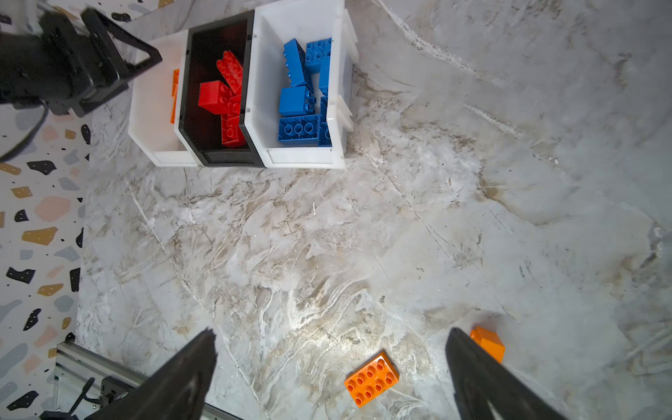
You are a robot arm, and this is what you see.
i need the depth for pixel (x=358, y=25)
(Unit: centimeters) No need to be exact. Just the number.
33
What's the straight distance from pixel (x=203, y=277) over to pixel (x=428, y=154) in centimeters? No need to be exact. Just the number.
40
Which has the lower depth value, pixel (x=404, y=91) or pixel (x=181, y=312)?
pixel (x=404, y=91)
